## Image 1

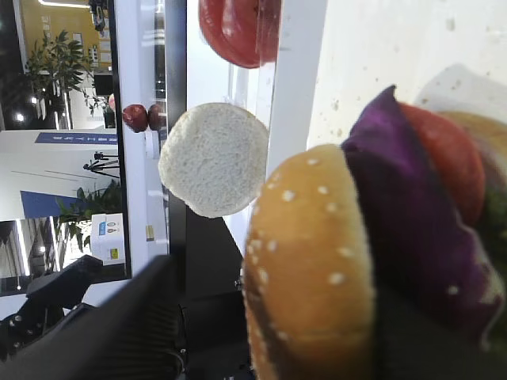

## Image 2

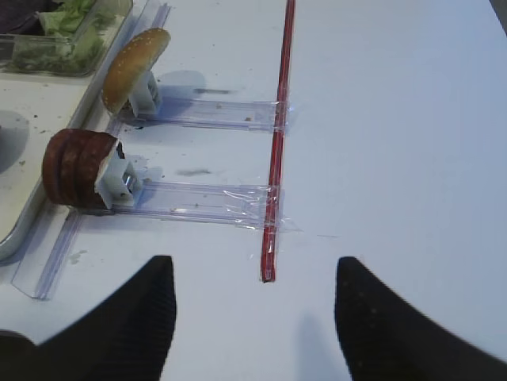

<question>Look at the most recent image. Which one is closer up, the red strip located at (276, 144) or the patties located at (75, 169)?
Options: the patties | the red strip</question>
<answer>the patties</answer>
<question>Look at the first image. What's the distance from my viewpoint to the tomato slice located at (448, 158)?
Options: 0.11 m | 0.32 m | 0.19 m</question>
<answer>0.11 m</answer>
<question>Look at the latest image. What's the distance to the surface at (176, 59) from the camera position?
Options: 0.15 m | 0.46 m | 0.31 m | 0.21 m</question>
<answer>0.46 m</answer>
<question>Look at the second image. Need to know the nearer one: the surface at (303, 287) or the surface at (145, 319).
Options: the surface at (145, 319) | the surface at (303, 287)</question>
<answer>the surface at (145, 319)</answer>
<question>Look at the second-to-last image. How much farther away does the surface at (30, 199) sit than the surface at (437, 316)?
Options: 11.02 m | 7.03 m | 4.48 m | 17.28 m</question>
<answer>4.48 m</answer>
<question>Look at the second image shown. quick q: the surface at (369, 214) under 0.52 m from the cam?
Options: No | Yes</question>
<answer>Yes</answer>
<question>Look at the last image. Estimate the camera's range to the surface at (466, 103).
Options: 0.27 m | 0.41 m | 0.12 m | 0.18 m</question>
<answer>0.41 m</answer>
